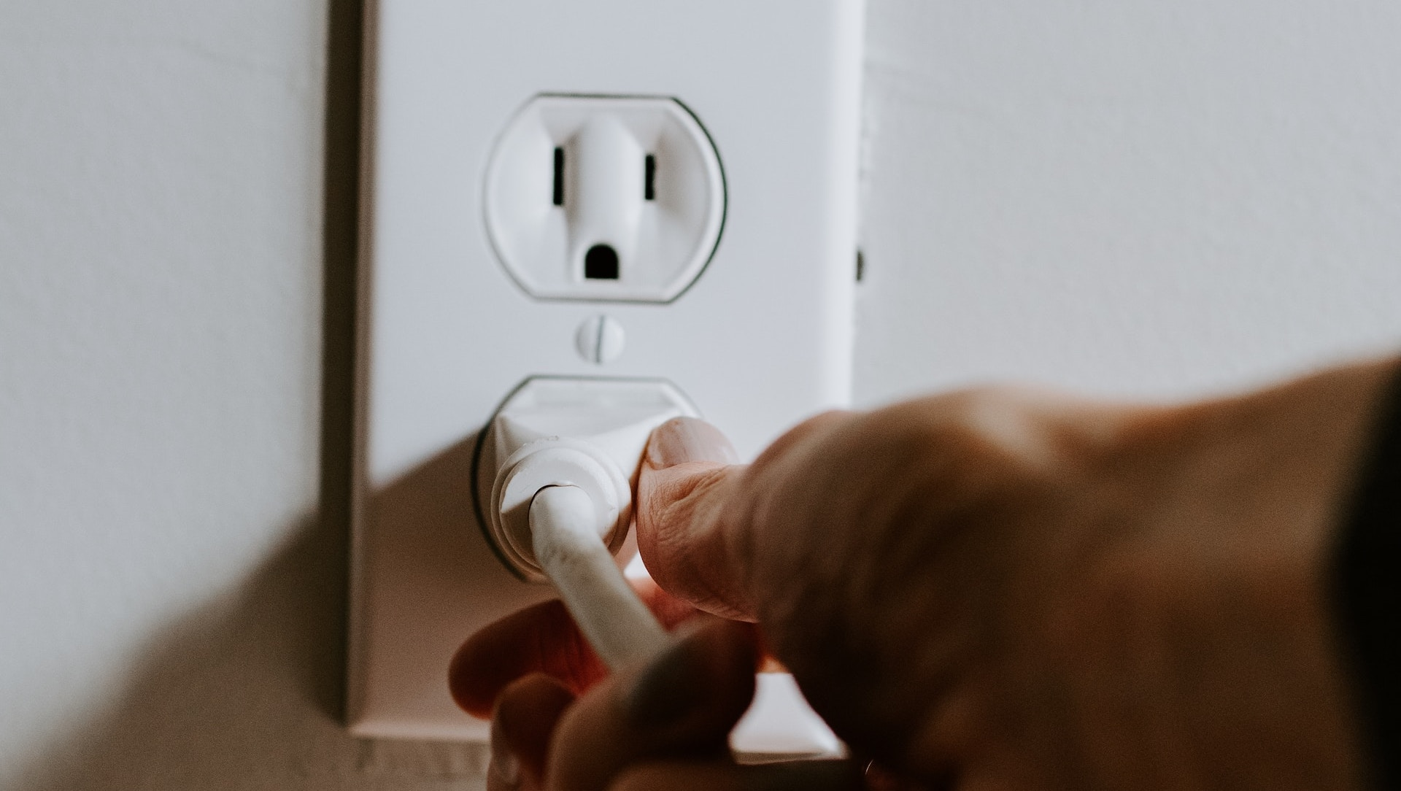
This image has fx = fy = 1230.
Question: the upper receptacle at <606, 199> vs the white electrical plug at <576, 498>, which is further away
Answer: upper receptacle

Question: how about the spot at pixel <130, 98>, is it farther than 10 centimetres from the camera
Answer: yes

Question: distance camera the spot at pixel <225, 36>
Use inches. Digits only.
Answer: 7.3

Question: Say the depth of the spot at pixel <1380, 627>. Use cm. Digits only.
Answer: 7.8

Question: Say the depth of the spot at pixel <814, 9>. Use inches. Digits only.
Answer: 7.1

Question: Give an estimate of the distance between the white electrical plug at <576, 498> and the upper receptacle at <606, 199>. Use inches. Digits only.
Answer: 2.0

